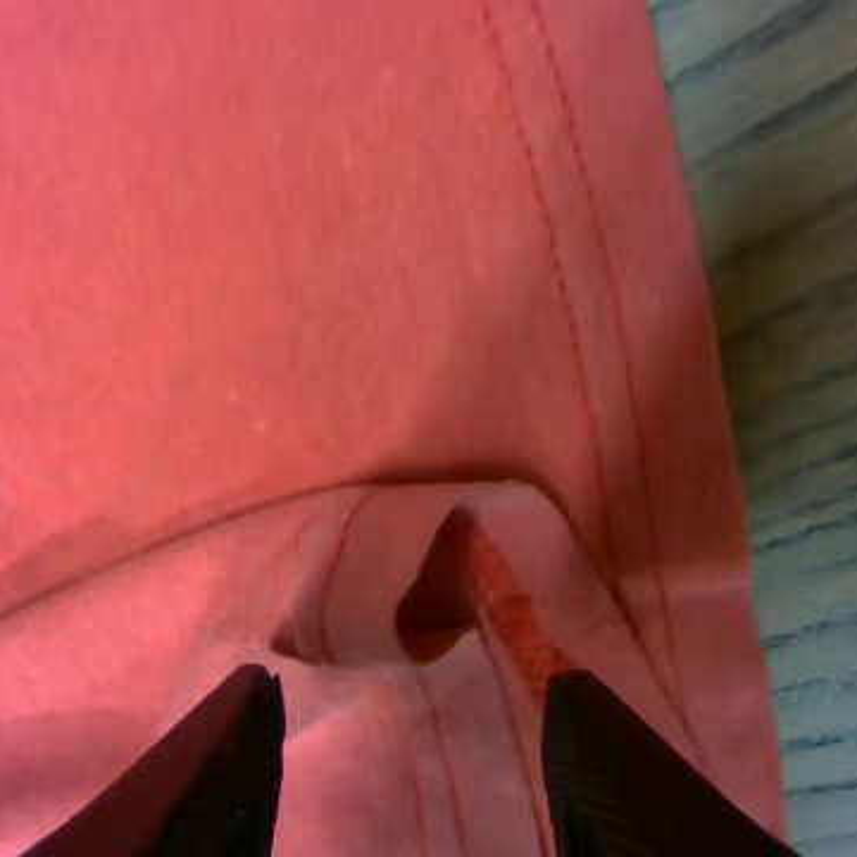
### distance left right from fingers to the red cloth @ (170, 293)?
1. 0.038 m left
2. 0.038 m right
1.

### What is the depth gap between the gripper fingertips and the red cloth, along the approach direction only?
1. 0.012 m
2. 0.024 m
3. 0.048 m
4. 0.006 m
3.

